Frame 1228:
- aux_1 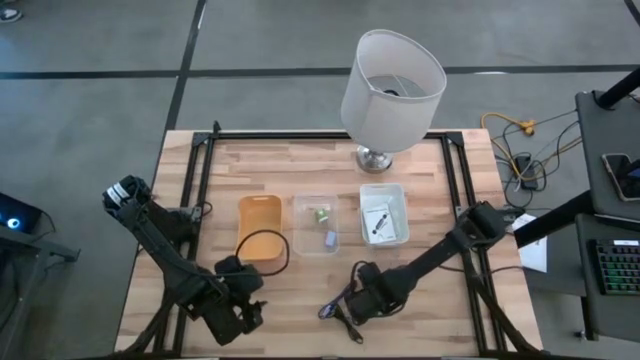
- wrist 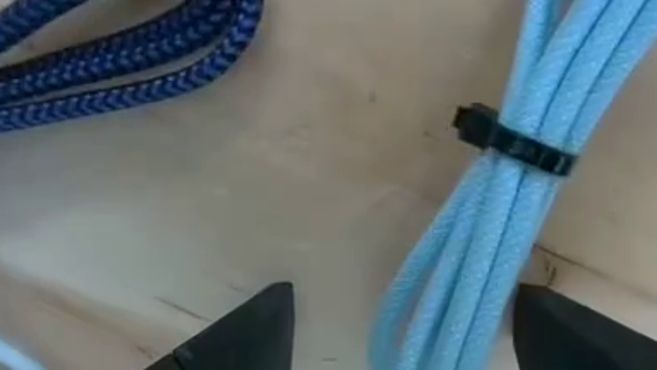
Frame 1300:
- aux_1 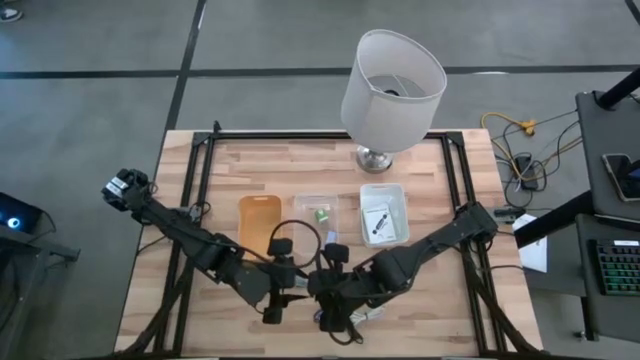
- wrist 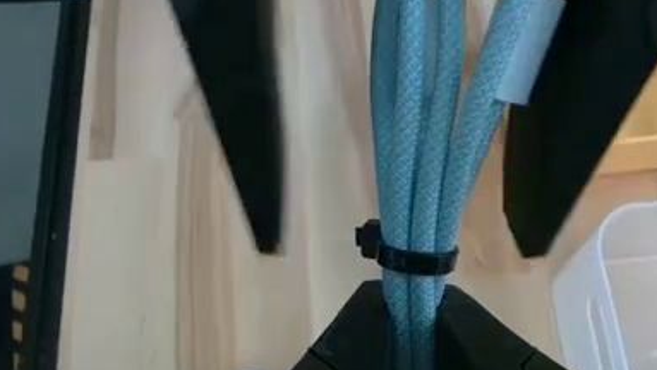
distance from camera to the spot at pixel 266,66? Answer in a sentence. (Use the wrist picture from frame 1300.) The distance from the camera to the spot at pixel 266,66 comes out to 7.3 cm.
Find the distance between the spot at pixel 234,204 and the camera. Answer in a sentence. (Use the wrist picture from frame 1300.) The range from the camera to the spot at pixel 234,204 is 34.0 cm.
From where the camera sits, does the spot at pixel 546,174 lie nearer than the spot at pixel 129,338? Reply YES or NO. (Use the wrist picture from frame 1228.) YES
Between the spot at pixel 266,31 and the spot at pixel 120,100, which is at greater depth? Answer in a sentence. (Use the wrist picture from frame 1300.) Depth comparison of the spot at pixel 266,31 and the spot at pixel 120,100: the farther is the spot at pixel 120,100.
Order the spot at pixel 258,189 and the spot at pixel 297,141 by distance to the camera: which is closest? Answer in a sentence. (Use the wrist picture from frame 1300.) In the comparison between the spot at pixel 258,189 and the spot at pixel 297,141, the closer to the camera is the spot at pixel 258,189.
